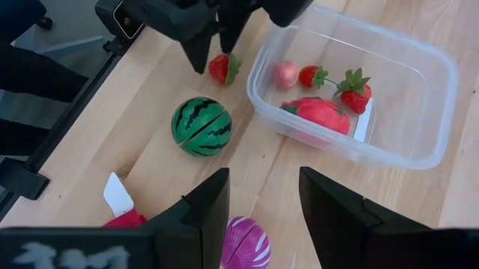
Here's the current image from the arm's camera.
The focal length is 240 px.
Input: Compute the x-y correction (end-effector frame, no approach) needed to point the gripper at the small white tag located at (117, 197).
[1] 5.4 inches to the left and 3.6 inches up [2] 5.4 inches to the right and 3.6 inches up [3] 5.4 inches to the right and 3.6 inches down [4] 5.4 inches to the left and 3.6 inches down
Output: [4] 5.4 inches to the left and 3.6 inches down
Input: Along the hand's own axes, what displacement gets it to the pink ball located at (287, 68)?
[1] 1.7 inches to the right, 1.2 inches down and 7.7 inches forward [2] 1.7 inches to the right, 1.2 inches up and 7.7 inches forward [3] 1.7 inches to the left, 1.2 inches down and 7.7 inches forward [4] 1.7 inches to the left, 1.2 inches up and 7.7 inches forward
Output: [2] 1.7 inches to the right, 1.2 inches up and 7.7 inches forward
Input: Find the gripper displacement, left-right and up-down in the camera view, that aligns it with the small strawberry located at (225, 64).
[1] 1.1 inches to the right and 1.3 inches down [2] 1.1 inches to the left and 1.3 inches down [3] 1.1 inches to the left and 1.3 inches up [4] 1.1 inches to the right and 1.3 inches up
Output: [3] 1.1 inches to the left and 1.3 inches up
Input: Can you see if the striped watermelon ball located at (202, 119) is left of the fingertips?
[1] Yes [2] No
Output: [1] Yes
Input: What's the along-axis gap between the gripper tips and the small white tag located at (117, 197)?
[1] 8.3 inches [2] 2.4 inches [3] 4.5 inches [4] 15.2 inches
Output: [3] 4.5 inches
